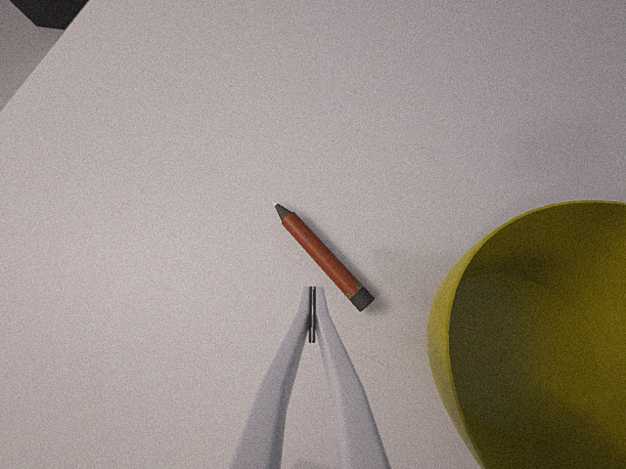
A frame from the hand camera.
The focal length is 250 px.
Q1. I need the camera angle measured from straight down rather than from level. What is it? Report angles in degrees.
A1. 19 deg.

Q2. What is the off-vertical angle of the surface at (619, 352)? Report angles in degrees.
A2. 22 deg.

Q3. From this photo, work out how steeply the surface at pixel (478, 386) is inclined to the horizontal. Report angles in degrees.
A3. 0 deg.

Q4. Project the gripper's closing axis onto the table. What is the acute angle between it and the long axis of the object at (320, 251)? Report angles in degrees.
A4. 48 deg.

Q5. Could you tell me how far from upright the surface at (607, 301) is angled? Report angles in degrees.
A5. 20 deg.

